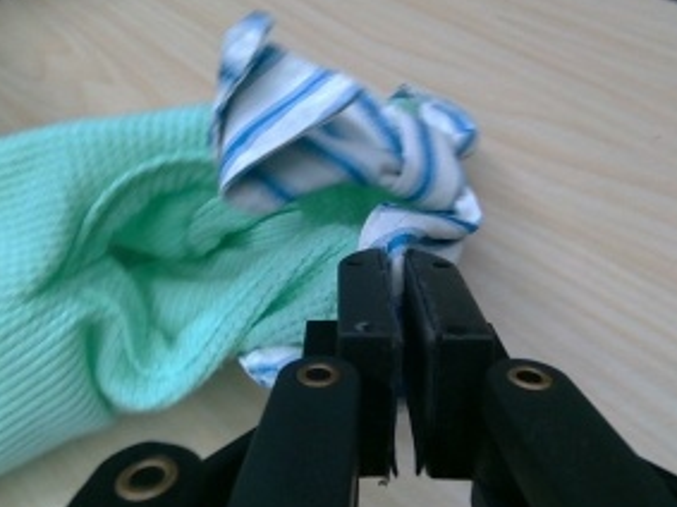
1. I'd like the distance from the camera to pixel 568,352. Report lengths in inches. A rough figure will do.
6 in
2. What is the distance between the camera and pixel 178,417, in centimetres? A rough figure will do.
16 cm
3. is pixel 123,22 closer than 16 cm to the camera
no
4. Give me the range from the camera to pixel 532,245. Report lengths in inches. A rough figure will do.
7 in
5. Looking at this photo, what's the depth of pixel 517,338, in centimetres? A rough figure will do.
17 cm
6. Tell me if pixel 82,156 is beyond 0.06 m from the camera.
yes
